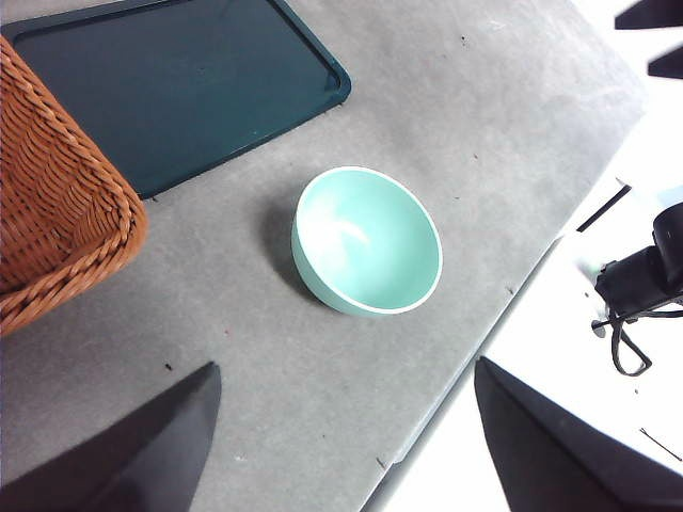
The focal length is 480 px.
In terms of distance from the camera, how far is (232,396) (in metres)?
0.32

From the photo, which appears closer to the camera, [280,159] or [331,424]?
[331,424]

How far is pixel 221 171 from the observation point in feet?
1.27

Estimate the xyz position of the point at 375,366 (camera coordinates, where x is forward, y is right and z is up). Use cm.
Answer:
(37.4, 2.0, -8.5)

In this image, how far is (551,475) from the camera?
8.4cm

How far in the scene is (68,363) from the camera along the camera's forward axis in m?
0.28

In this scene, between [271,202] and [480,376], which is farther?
[271,202]

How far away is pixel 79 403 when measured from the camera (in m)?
0.28

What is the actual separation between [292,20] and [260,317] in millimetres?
318

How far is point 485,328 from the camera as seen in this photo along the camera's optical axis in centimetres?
44.1

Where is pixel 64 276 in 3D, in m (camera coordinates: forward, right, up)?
(0.246, -0.144, -0.010)

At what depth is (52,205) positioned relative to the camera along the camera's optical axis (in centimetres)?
29.8

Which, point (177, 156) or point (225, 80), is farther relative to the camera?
point (225, 80)

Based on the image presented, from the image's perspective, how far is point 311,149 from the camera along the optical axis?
17.32 inches

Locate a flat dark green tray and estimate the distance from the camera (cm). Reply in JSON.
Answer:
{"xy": [183, 80], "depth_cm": 40.3}

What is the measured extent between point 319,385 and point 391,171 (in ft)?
0.74

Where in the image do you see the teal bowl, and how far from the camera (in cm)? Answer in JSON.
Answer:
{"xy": [368, 240], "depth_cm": 41.8}

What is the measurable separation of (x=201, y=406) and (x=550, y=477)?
0.07 meters

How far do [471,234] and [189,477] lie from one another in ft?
1.38
